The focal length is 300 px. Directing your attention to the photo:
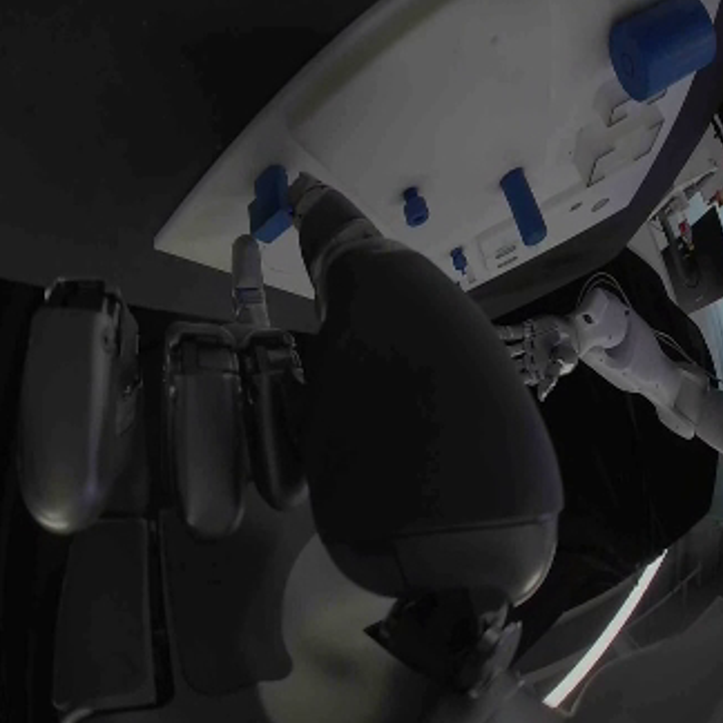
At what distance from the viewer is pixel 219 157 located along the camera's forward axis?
11.8 cm

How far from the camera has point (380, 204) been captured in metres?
0.158

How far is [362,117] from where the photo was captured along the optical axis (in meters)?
0.101

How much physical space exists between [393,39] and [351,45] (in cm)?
1.8

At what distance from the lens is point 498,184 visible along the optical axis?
16.9cm

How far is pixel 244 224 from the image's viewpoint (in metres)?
0.161

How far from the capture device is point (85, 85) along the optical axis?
5.9cm

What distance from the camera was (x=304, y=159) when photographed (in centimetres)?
13.0

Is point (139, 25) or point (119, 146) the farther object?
point (119, 146)

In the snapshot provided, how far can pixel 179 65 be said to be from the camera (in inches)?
2.88

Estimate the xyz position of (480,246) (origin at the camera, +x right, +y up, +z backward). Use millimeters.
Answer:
(121, 86, -278)

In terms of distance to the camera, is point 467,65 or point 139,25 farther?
point 467,65

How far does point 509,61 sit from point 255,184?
0.127m

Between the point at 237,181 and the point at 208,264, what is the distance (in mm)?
76

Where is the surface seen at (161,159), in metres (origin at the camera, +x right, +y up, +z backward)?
(-0.094, 0.075, -0.106)

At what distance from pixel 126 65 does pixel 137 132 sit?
30 millimetres

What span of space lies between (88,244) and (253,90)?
0.456 feet

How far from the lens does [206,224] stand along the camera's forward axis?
0.151m

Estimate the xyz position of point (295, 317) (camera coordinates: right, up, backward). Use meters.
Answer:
(-0.076, 0.040, -0.343)

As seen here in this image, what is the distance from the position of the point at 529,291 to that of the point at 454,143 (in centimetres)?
59.0

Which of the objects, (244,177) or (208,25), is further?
(244,177)
